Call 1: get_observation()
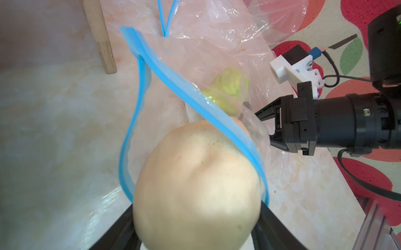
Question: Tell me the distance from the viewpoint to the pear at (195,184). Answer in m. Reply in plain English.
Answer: Estimated at 0.064 m.

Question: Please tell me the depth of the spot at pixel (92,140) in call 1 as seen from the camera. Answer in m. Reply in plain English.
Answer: Estimated at 0.174 m.

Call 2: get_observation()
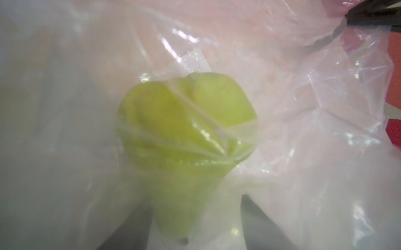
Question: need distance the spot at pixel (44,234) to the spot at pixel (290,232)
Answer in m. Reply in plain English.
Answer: Somewhere around 0.196 m.

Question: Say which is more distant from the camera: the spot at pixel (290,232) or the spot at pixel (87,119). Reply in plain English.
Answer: It's the spot at pixel (290,232).

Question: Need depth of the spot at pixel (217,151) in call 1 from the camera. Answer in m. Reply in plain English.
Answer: Around 0.071 m.

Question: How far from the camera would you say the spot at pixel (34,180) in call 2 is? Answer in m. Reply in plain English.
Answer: 0.080 m or so.

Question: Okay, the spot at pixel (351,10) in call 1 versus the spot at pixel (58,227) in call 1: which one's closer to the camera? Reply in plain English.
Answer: Pretty sure it's the spot at pixel (58,227) in call 1.

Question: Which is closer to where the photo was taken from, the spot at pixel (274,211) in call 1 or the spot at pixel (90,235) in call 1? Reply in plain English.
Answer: It looks like the spot at pixel (90,235) in call 1 is nearer.

